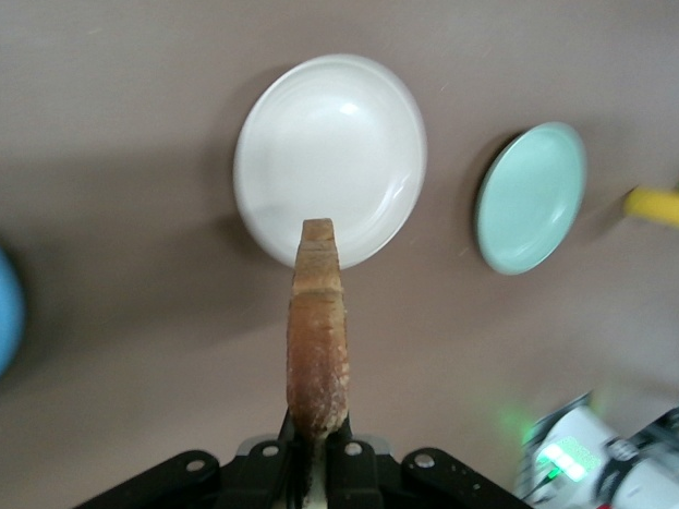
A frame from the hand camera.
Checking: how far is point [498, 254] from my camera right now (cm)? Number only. 57.8
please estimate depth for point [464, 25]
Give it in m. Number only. 0.450
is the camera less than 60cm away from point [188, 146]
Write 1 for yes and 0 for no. 1
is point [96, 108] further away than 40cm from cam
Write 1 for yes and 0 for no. 0
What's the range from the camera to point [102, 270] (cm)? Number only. 35.3
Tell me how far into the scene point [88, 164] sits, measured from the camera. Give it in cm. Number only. 32.5
